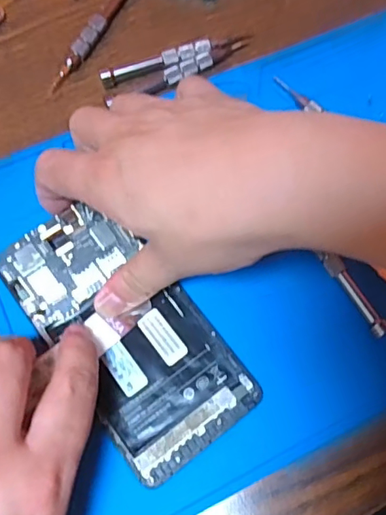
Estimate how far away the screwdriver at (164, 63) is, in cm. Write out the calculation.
Opposite edges: (102, 85), (246, 39)
True size parallel to the image plane ≈ 9.9 cm
Size in the image = sqrt((246 - 102)^2 + (85 - 39)^2) = 151 px
Focal length ≈ 500 px
Distance = focal length * true size / size in the image = 500 * 9.9 / 151 = 32.8 cm
